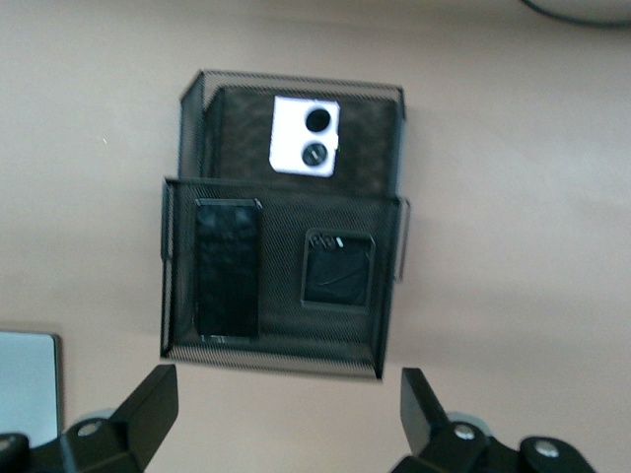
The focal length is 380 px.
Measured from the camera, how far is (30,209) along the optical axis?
21.99 inches

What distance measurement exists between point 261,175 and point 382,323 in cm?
26.4

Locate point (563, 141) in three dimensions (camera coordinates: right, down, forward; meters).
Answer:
(0.337, -0.133, 0.518)

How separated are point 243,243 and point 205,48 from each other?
0.982 feet

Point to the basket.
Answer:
(286, 180)

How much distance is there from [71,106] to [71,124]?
25 mm

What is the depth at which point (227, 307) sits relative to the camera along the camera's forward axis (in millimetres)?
422

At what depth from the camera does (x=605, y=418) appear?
1.845 feet

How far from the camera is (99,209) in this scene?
554mm

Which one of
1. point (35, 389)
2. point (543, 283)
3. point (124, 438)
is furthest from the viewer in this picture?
point (35, 389)

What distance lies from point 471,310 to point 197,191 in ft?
1.345

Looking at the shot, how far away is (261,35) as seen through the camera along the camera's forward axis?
51.7cm

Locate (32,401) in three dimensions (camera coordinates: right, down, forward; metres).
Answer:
(-0.449, 0.257, 0.594)

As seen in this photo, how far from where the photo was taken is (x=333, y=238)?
404 millimetres

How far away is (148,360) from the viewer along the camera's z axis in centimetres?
58.0

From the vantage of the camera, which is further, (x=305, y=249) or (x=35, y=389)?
(x=35, y=389)

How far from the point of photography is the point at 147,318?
0.572m
